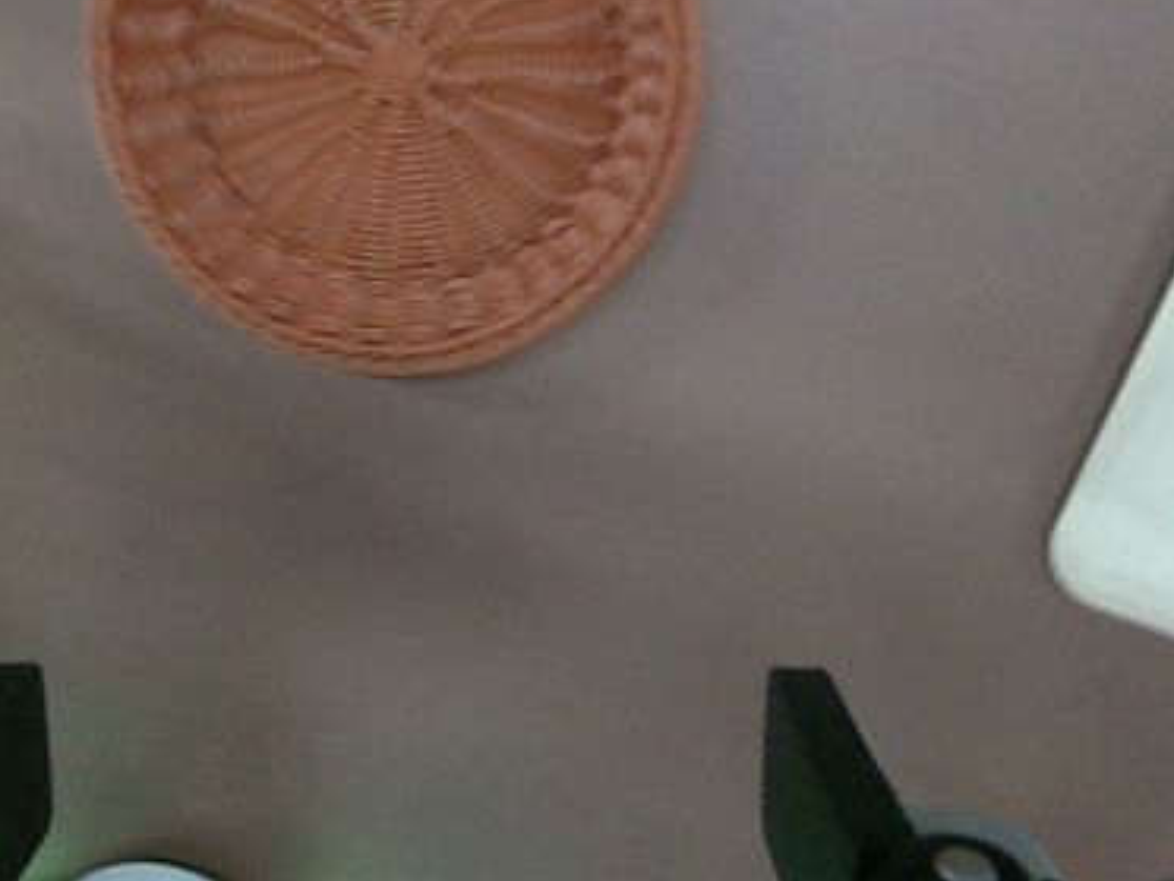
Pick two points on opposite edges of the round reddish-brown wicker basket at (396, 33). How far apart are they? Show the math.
Actual span: about 28.8 cm
Opposite edges: (93, 58), (699, 58)
Apparent span = 699 - 93 = 606 px
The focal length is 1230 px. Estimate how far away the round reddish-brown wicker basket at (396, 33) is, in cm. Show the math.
Distance from the camera = focal length * actual span / apparent span = 1230 * 28.8 / 606 = 58.5 cm
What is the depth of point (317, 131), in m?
0.62
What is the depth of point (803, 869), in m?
0.13
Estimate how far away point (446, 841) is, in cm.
69.6
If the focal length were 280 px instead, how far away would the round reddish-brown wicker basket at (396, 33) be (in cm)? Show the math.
Distance from the camera = focal length * actual span / apparent span = 280 * 28.8 / 606 = 13.3 cm
